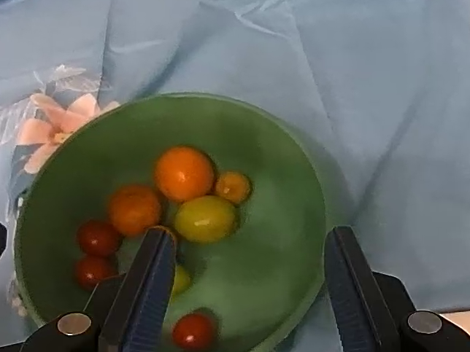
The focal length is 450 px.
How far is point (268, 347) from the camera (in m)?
0.211
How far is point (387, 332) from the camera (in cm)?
7.5
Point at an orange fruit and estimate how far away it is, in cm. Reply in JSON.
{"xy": [185, 174], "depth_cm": 33.4}
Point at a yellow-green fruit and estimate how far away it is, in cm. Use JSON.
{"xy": [205, 220], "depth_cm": 31.5}
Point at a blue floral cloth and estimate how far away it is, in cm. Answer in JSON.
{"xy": [416, 6], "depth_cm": 51.5}
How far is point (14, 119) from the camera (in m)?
0.390
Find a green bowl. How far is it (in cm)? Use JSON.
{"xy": [257, 279], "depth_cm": 31.0}
